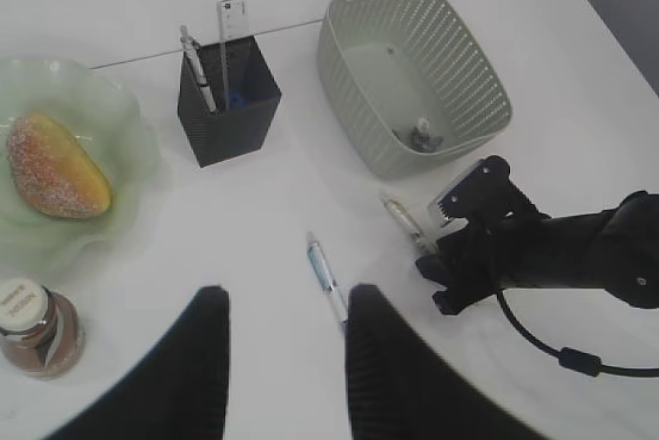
[request] Always grabbing the leftmost remaining item in view, which of the bread seen at <56, 175> or the pen seen at <329, 285> gets picked second? Return JSON.
[reply] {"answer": "the pen"}
[request] If the pen seen at <329, 285> and the bread seen at <56, 175> exchange spots in this image, where does the pen seen at <329, 285> sit relative to the bread seen at <56, 175>, right or left? Return JSON.
[reply] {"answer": "left"}
[request] If you scatter-plot the objects' pixel coordinates on matplotlib's default y-up axes without inverting them, which of the bread seen at <56, 175> or the pen seen at <329, 285> is plotted lower? Return JSON.
[reply] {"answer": "the bread"}
[request] In standard image coordinates, where y grows downward, which of the pen seen at <329, 285> or the bread seen at <56, 175> has the smaller y value? Return JSON.
[reply] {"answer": "the bread"}
